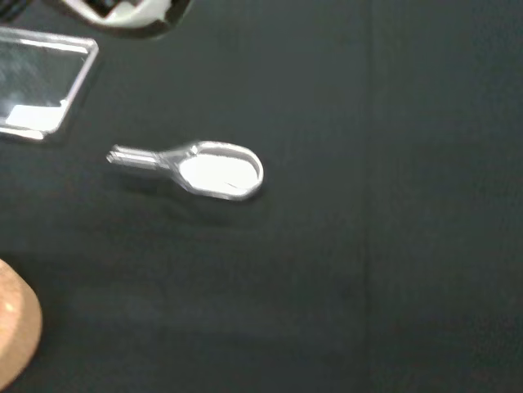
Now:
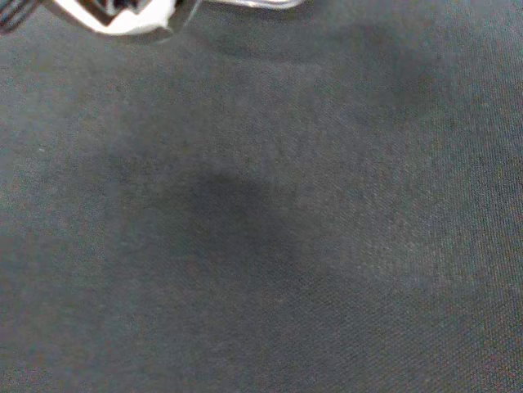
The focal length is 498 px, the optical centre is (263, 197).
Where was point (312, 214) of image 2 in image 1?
[249, 307]
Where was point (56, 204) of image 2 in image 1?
[132, 302]
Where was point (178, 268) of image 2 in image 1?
[187, 334]
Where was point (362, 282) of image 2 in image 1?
[269, 341]
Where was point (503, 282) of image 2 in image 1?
[331, 341]
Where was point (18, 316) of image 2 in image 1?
[118, 355]
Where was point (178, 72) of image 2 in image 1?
[188, 231]
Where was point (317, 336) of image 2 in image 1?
[247, 365]
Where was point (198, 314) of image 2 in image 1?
[196, 355]
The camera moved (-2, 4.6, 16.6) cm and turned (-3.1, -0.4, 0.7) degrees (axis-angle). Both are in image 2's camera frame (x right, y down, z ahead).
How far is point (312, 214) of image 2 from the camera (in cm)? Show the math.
Same point in image 1: (249, 307)
Lens distortion: small
Corrected for the turn = (249, 307) rotated by (3.1, 0.4, -0.7) degrees = (254, 279)
Shift in y = 279 − 214 = 65 px
Pixels from centre = 279 − 197 = 82 px
Depth = (focal length × move down − pixels from centre × move ahead) / shift = (498 × 4.6 − 82 × 16.6) / 65 = (2290.8 − 1361.2) / 65 = 929.6 / 65 = 14.3 cm
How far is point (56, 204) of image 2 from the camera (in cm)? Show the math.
Same point in image 1: (132, 302)
Lens distortion: small
Corrected for the turn = (132, 302) rotated by (3.1, 0.4, -0.7) degrees = (138, 276)
Shift in x = 138 − 56 = 82 px
Pixels from centre = 138 − 263 = -125 px
Depth = (focal length × move right − pixels from centre × move ahead) / shift = (498 × (-2) − (-125) × 16.6) / 82 = (-996 − (-2075)) / 82 = 1079 / 82 = 13.2 cm
